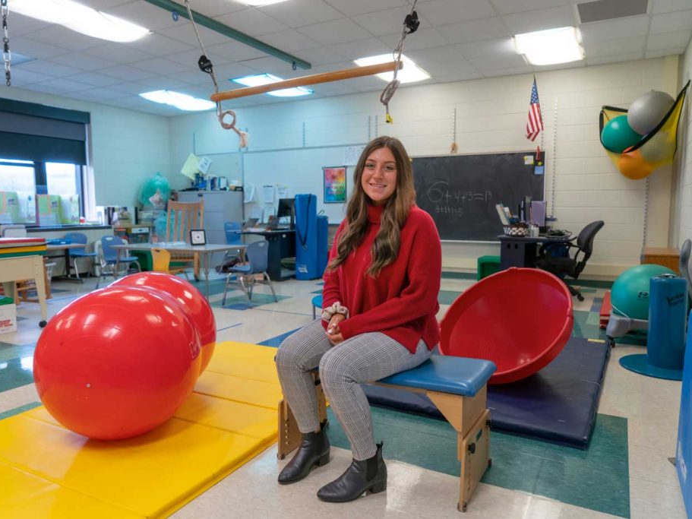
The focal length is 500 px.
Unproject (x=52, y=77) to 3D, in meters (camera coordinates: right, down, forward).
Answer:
(-4.37, -2.71, 7.37)

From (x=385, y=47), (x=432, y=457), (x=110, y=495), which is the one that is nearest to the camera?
(x=110, y=495)

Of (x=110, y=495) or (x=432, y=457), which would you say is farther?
(x=432, y=457)

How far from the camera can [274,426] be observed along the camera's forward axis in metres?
2.41

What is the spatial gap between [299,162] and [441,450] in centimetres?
753

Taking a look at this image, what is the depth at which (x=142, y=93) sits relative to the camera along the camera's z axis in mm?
8406

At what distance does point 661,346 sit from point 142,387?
3.18 m

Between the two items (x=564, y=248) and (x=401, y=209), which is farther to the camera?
(x=564, y=248)

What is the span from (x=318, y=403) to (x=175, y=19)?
452cm

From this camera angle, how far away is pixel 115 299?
217cm

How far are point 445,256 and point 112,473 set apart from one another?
22.5ft

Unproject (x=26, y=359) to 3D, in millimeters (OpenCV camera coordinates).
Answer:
(-2386, 744, 3707)

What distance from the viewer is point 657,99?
18.7 feet

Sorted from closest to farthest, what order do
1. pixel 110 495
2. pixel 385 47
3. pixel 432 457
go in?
pixel 110 495 < pixel 432 457 < pixel 385 47

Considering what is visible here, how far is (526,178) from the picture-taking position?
746cm

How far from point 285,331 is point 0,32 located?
482 cm

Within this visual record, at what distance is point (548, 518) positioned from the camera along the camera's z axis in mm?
1751

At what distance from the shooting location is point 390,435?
2.41 m

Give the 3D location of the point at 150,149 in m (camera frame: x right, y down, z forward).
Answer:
(-3.99, -2.24, 10.10)

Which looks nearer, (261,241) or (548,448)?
(548,448)

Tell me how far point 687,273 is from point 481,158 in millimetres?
3744

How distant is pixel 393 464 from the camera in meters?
2.14

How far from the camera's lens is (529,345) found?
3.15 m
